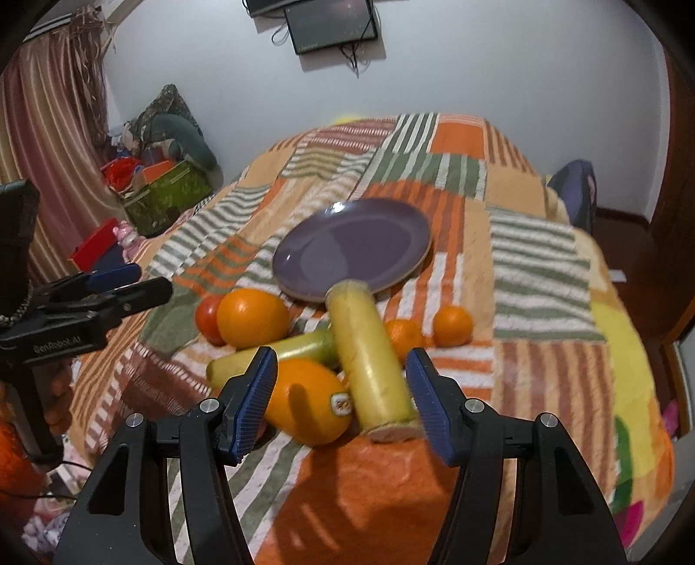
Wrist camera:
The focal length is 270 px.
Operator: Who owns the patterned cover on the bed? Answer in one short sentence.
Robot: I can't tell from the photo who owns the cover.
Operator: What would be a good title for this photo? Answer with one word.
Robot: Produce
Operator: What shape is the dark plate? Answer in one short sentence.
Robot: The plate is round.
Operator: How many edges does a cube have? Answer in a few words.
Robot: 12 edges
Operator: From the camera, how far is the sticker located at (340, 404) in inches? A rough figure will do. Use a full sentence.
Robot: The scene depth at the sticker located at (340, 404) is 6 in.
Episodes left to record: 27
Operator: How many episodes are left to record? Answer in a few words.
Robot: 27 episodes
